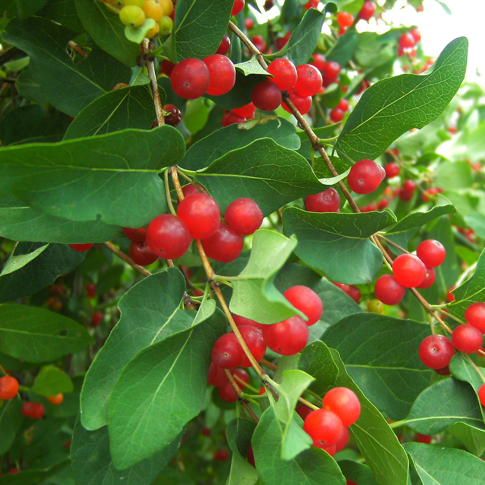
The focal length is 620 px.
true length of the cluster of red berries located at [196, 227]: 0.023 m
